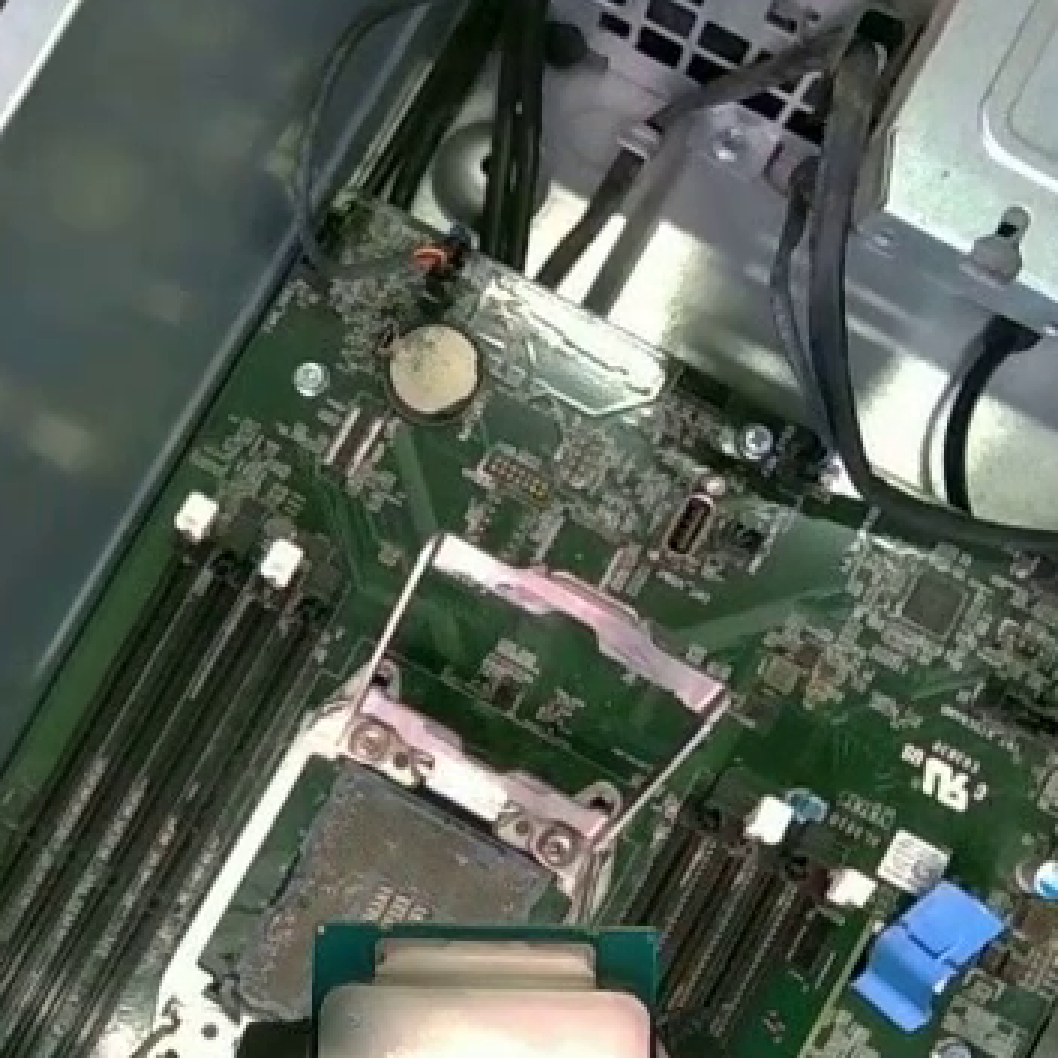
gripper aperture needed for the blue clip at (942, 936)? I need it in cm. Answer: 1.7 cm
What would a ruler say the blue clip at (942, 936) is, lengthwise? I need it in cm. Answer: 3.1 cm
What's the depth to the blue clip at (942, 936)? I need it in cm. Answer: 25.4 cm
